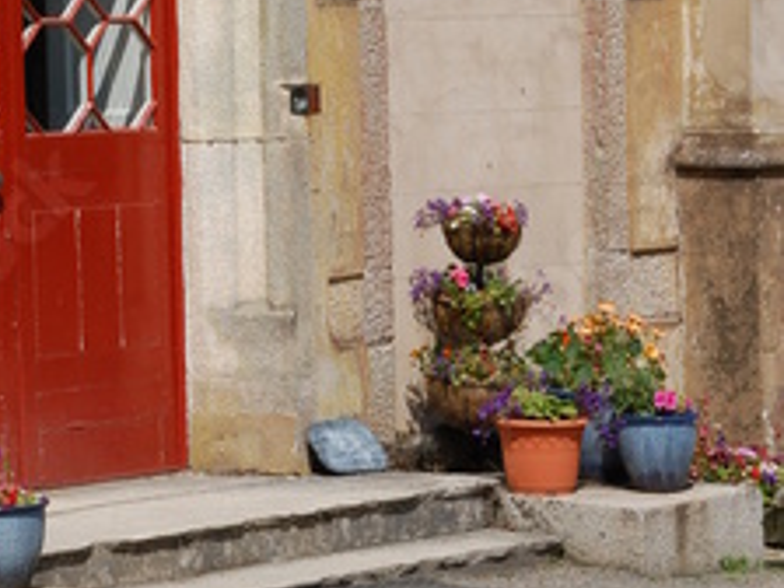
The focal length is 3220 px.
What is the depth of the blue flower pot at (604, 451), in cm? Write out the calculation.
Endpoints: (599, 418), (599, 484)
Real size ≈ 22.5 cm
Size in the image = 484 - 418 = 66 px
Distance from the camera = focal length * real size / size in the image = 3220 * 22.5 / 66 = 1097.7 cm
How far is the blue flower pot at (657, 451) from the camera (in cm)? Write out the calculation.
Endpoints: (657, 414), (657, 493)
Real size ≈ 26.3 cm
Size in the image = 493 - 414 = 79 px
Distance from the camera = focal length * real size / size in the image = 3220 * 26.3 / 79 = 1072.0 cm
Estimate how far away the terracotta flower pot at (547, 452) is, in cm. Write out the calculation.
Endpoints: (497, 429), (584, 429)
Real size ≈ 29.0 cm
Size in the image = 584 - 497 = 87 px
Distance from the camera = focal length * real size / size in the image = 3220 * 29.0 / 87 = 1073.3 cm
